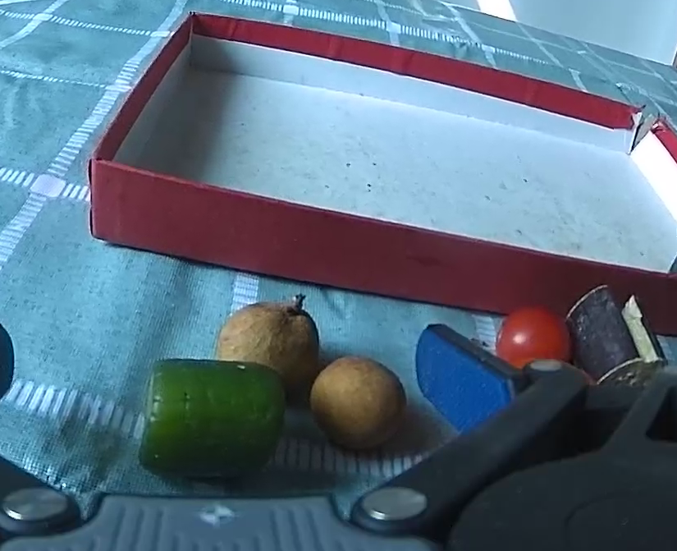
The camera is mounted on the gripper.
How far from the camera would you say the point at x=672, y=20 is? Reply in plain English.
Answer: The point at x=672, y=20 lies at roughly 0.985 meters from the camera.
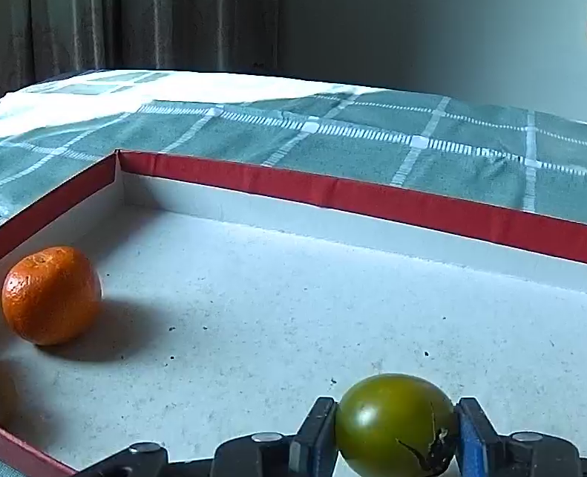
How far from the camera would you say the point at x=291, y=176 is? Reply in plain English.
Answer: The point at x=291, y=176 lies at roughly 0.288 meters from the camera.
